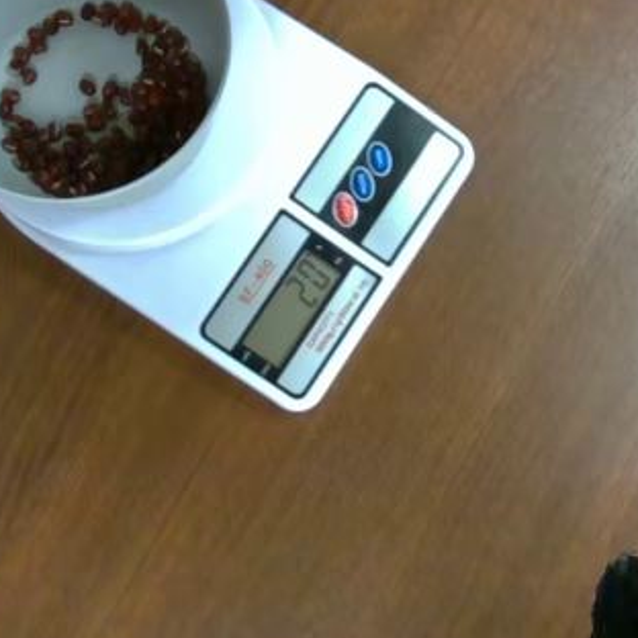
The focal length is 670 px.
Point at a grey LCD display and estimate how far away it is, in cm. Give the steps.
Position in the image: (299, 299)
Endpoints: (260, 354), (322, 261)
Size in pixels = sqrt((322 - 260)^2 + (354 - 261)^2) = 112 px
Real size ≈ 5.1 cm
Distance from the camera = focal length * real size / size in pixels = 670 * 5.1 / 112 = 30.5 cm
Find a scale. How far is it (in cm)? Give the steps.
Position in the image: (311, 195)
Endpoints: (142, 314), (325, 41)
Size in pixels = sqrt((325 - 142)^2 + (314 - 41)^2) = 329 px
Real size ≈ 15.2 cm
Distance from the camera = focal length * real size / size in pixels = 670 * 15.2 / 329 = 31.0 cm
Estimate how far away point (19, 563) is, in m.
0.30
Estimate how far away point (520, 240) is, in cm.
32.1
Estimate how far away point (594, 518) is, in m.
0.31
